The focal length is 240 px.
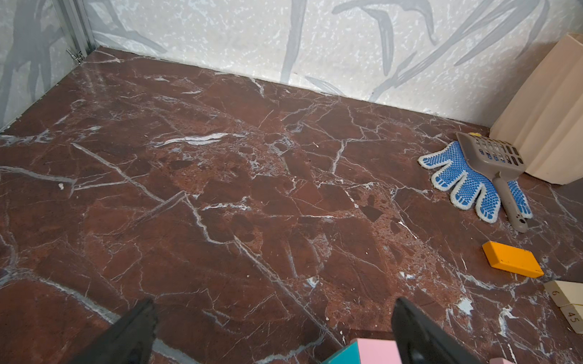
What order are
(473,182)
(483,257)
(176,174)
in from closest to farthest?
(176,174), (483,257), (473,182)

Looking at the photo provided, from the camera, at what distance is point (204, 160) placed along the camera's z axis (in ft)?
1.022

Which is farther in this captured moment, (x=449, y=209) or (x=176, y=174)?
(x=449, y=209)

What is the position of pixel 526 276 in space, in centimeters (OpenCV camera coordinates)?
(29.4, 11.0, 33.2)

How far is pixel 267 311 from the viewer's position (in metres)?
0.225

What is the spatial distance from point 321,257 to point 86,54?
54.0cm

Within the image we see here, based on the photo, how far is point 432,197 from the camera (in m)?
0.378

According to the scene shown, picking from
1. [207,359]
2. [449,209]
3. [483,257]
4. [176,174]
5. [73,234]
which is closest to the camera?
[207,359]

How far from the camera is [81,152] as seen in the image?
272mm

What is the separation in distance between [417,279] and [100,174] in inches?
14.84

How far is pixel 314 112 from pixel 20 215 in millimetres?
405

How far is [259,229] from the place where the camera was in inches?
10.75

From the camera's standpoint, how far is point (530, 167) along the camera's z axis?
46.9cm

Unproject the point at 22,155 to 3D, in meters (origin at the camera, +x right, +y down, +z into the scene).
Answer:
(-0.304, -0.028, 0.250)

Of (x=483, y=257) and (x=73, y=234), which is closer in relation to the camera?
(x=73, y=234)

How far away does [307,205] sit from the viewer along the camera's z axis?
1.019 feet

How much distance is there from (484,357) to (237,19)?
55.2cm

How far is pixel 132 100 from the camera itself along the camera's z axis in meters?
0.346

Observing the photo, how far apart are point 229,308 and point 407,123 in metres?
0.457

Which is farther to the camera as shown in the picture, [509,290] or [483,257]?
[483,257]

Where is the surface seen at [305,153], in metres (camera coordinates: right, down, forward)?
(0.019, -0.042, 0.370)

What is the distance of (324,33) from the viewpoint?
45.6cm

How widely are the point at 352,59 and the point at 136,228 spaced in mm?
470
